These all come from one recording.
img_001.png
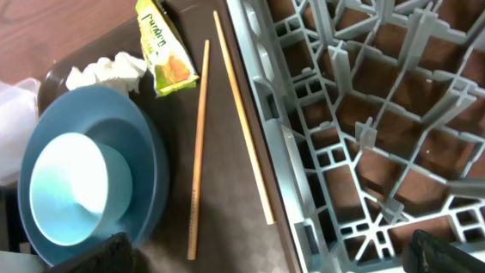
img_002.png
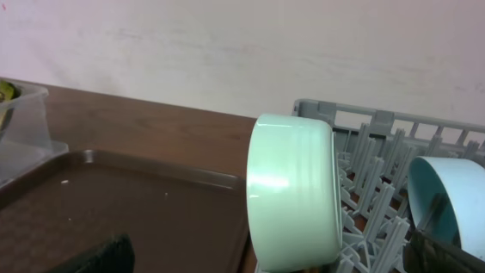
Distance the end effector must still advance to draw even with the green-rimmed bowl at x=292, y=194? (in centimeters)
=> approximately 5.4 cm
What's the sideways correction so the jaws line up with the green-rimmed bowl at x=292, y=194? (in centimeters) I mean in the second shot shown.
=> right: 1.5 cm
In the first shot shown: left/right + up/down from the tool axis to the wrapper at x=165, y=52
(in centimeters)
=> left: 11.1 cm, up: 4.6 cm
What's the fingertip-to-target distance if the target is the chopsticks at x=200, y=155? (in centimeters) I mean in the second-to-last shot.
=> approximately 21.7 cm
